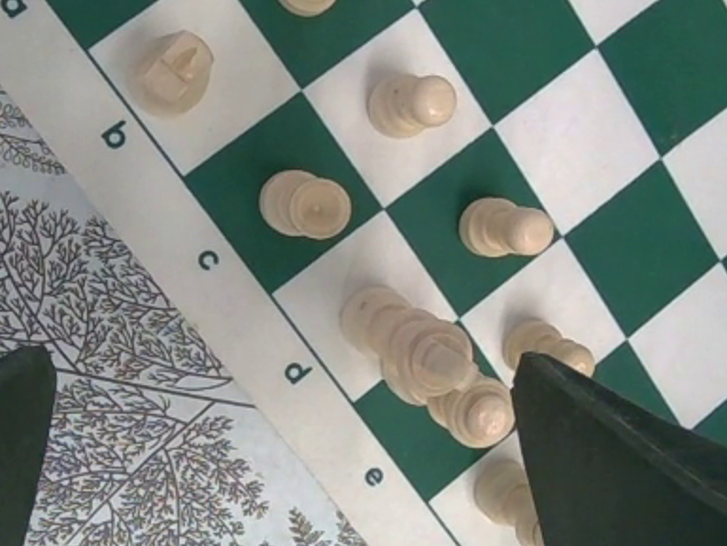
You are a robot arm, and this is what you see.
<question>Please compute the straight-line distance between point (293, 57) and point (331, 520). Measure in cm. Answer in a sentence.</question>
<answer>From point (293, 57) to point (331, 520) it is 12.3 cm.</answer>
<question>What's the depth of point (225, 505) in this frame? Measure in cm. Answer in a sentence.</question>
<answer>The camera depth at point (225, 505) is 21.2 cm.</answer>
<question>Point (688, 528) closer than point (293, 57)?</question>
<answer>Yep.</answer>
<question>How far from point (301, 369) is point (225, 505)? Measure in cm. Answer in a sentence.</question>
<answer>The Euclidean distance from point (225, 505) to point (301, 369) measures 4.1 cm.</answer>
